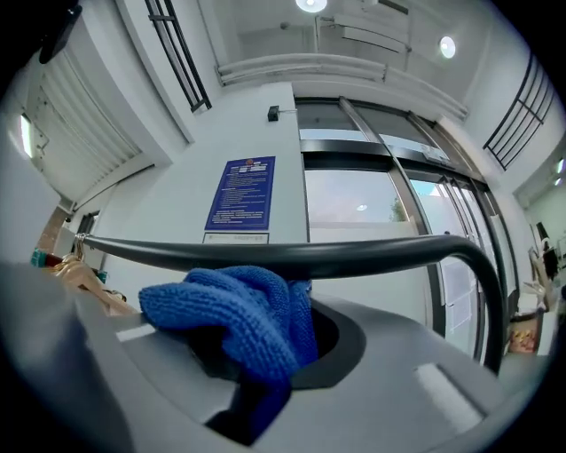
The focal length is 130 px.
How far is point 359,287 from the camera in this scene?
2.230 feet

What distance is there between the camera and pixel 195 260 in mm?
103

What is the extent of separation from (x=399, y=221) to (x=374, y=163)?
59.4 centimetres

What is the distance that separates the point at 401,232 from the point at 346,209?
458 millimetres

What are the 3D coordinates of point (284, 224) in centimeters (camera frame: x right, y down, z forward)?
(0.5, -0.9, 52.9)

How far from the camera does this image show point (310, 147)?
1068mm

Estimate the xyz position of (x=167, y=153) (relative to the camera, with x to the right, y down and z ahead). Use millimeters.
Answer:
(-937, -589, 799)

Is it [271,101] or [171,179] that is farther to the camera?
[271,101]

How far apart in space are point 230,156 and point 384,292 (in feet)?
4.139

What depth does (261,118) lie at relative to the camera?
950 mm

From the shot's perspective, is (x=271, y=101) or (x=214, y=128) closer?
(x=214, y=128)

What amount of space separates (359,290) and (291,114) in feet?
4.618

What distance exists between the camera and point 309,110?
1838 millimetres

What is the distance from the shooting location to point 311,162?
1.123m

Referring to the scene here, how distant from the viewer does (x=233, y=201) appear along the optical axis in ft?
1.959

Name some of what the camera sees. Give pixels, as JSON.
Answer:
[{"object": "pole", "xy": [292, 258]}, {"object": "cloth", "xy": [239, 320]}]

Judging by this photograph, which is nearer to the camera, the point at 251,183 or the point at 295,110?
the point at 251,183

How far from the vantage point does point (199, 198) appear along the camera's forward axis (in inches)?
25.18
